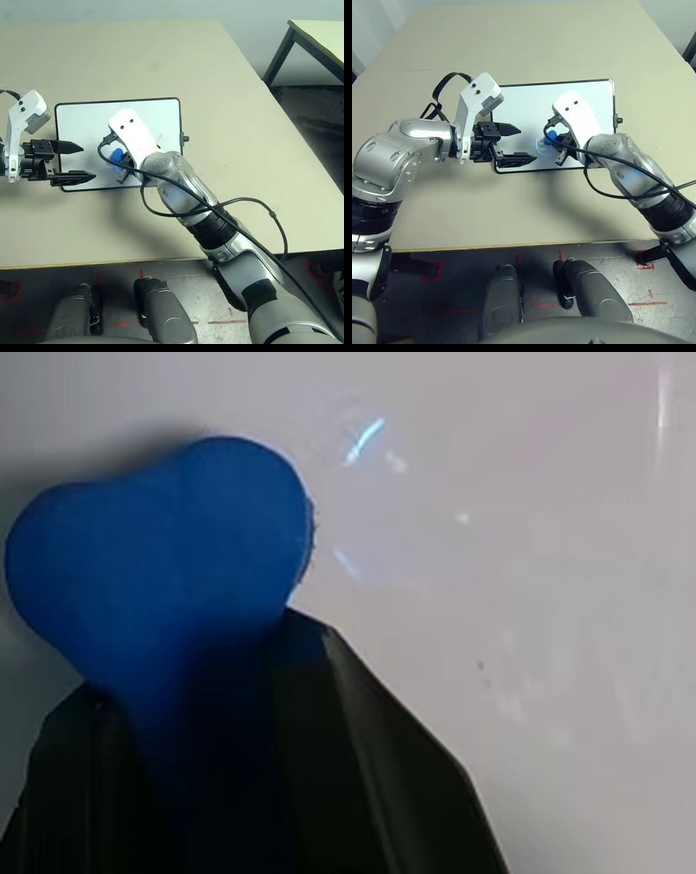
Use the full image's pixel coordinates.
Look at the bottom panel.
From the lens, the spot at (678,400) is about 5.8 inches away.
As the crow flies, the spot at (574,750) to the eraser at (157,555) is 2.8 inches.
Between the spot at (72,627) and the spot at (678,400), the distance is 3.4 inches.
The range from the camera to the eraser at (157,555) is 4.8 inches.
